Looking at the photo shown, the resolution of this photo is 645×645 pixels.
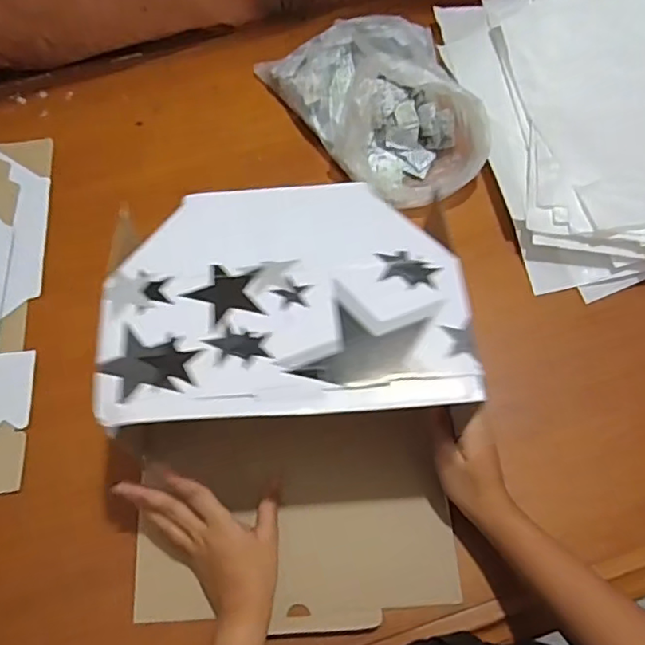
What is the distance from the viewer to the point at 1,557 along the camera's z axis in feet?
1.637

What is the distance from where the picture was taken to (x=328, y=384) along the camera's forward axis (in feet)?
1.361

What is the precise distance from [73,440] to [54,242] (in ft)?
0.742

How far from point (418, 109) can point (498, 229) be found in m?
0.173

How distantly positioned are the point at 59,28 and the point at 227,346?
1.691 ft

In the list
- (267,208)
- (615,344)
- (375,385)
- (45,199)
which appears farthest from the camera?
(45,199)

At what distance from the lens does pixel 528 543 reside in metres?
0.438

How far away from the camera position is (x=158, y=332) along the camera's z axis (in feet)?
1.412

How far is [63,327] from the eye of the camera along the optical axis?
59.6cm

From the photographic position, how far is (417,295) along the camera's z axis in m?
0.443

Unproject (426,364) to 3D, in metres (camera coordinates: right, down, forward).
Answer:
(0.075, 0.031, 0.418)

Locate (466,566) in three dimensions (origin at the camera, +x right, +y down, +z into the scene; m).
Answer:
(0.124, 0.210, 0.496)

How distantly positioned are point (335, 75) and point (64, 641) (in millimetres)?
628

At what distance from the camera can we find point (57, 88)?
2.392 feet

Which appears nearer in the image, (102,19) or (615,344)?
(615,344)

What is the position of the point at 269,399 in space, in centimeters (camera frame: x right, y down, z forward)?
(-3.8, 5.5, 40.9)

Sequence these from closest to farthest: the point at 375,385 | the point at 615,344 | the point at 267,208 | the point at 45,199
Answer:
the point at 375,385, the point at 267,208, the point at 615,344, the point at 45,199

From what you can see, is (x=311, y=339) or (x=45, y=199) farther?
(x=45, y=199)

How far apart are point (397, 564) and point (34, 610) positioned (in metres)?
0.314

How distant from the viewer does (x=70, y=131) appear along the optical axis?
0.692m

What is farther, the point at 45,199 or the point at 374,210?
the point at 45,199

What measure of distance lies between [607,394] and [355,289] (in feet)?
0.991

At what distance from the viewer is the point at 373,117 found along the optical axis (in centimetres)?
67.4
